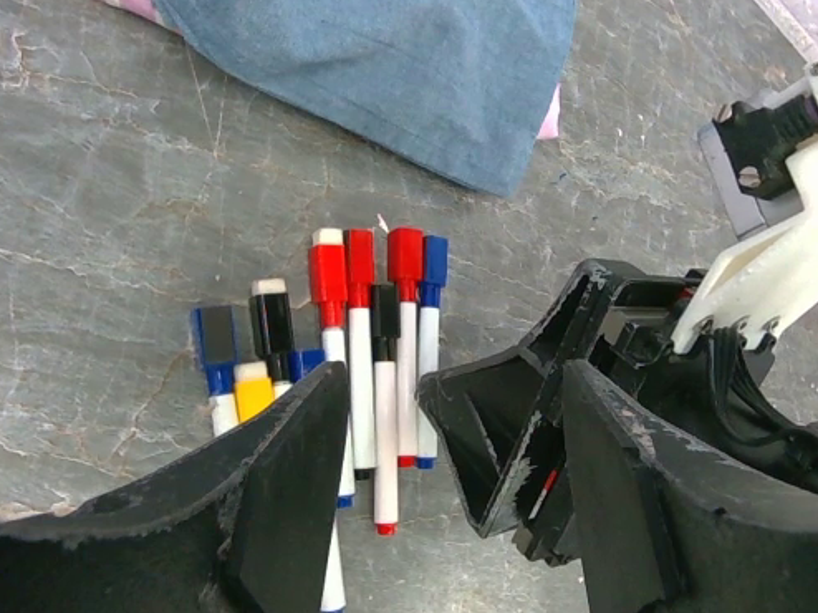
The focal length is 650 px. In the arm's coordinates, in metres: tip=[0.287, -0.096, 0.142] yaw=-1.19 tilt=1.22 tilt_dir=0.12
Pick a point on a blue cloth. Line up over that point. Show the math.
Blue cloth: pixel (408, 20)
Where the gripper would land: (265, 415)
Gap right in the picture ~ 0.028 m
Gap up in the picture ~ 0.157 m
Picture right, in the arm's axes = (cos(yaw), sin(yaw)) = (cos(-1.19), sin(-1.19)) = (0.372, -0.928)
Picture up, in the arm's axes = (-sin(yaw), cos(yaw)) = (0.928, 0.372)
Move = gap right * picture right + gap up * picture up = 0.028 * (0.372, -0.928) + 0.157 * (0.928, 0.372) = (0.156, 0.032) m
Target = tip + move = (0.287, -0.096) + (0.156, 0.032) = (0.443, -0.064) m
Distance to move = sqrt(0.156**2 + 0.032**2) = 0.159 m
Already lined up (within 0.02 m)? 0.159 >= 0.02, so no
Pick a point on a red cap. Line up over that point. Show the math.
Red cap: pixel (404, 241)
Where the gripper would land: (265, 415)
Gap right in the picture ~ 0.053 m
Gap up in the picture ~ 0.078 m
Picture right, in the arm's axes = (cos(yaw), sin(yaw)) = (cos(-1.19), sin(-1.19)) = (0.372, -0.928)
Picture up, in the arm's axes = (-sin(yaw), cos(yaw)) = (0.928, 0.372)
Move = gap right * picture right + gap up * picture up = 0.053 * (0.372, -0.928) + 0.078 * (0.928, 0.372) = (0.092, -0.020) m
Target = tip + move = (0.287, -0.096) + (0.092, -0.020) = (0.379, -0.116) m
Distance to move = sqrt(0.092**2 + (-0.020)**2) = 0.094 m
Already lined up (within 0.02 m)? 0.094 >= 0.02, so no
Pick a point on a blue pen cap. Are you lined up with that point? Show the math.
Blue pen cap: pixel (437, 246)
Where the gripper would land: (265, 415)
Gap right in the picture ~ 0.069 m
Gap up in the picture ~ 0.078 m
Picture right, in the arm's axes = (cos(yaw), sin(yaw)) = (cos(-1.19), sin(-1.19)) = (0.372, -0.928)
Picture up, in the arm's axes = (-sin(yaw), cos(yaw)) = (0.928, 0.372)
Move = gap right * picture right + gap up * picture up = 0.069 * (0.372, -0.928) + 0.078 * (0.928, 0.372) = (0.098, -0.035) m
Target = tip + move = (0.287, -0.096) + (0.098, -0.035) = (0.385, -0.131) m
Distance to move = sqrt(0.098**2 + (-0.035)**2) = 0.104 m
Lined up (within 0.02 m)? 0.104 >= 0.02, so no
